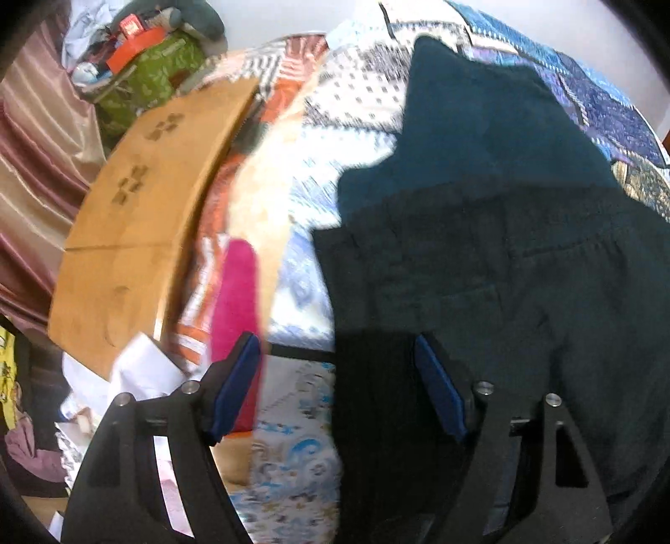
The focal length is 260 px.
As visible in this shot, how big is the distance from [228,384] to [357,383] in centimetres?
6.5

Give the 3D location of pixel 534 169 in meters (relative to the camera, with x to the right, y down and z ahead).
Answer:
(0.151, -0.078, 0.142)

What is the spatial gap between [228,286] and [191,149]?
0.253m

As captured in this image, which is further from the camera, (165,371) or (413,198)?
(165,371)

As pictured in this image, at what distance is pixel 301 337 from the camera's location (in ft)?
0.453

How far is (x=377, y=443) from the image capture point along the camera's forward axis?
100 millimetres

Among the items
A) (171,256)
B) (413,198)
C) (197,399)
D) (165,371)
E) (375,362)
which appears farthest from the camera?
(171,256)

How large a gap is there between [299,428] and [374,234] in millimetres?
120

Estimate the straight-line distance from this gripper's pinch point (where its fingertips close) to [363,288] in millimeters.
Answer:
30

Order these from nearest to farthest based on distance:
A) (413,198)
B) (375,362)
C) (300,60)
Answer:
(375,362), (413,198), (300,60)

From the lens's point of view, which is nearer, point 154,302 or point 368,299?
point 368,299

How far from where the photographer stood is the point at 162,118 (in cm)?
34.6

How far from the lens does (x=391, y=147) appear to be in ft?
0.676

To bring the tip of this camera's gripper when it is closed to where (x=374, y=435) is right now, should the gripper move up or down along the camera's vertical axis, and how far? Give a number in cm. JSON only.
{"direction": "down", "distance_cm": 4.2}

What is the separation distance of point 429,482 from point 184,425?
4.33 inches

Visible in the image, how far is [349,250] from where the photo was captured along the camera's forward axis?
14.5 cm

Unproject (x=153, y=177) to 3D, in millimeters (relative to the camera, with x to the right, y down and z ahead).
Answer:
(-252, -129, 272)

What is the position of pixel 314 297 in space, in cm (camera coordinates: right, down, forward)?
(-1.1, 1.4, 13.2)

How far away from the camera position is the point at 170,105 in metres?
0.367

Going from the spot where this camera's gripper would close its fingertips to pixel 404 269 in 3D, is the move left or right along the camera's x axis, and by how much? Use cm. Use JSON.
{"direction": "right", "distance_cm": 3.6}

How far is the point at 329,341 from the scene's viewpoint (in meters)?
0.139

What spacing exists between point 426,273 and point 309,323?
0.068m

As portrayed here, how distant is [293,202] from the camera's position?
170 mm

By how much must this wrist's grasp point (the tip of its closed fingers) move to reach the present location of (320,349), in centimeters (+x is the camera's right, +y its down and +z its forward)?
(-0.9, 0.9, 1.0)

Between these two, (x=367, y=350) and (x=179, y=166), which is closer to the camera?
(x=367, y=350)

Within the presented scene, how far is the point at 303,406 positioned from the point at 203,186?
253 mm

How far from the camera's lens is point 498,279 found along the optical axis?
0.385ft
